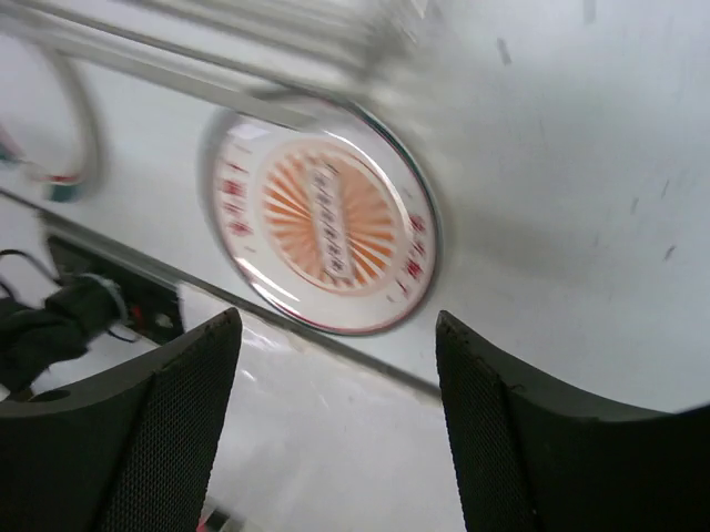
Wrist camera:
distance camera to the spot at (58,410): 6.5 centimetres
the spot at (598,51) z distance from camera: 20.0 centimetres
the spot at (21,245) distance from viewpoint: 55.0 centimetres
the spot at (354,374) observed depth: 37.9 centimetres
distance the spot at (21,245) to the spot at (58,410): 62.0 centimetres
Distance (the spot at (508,462), the spot at (598,51)): 20.2 centimetres
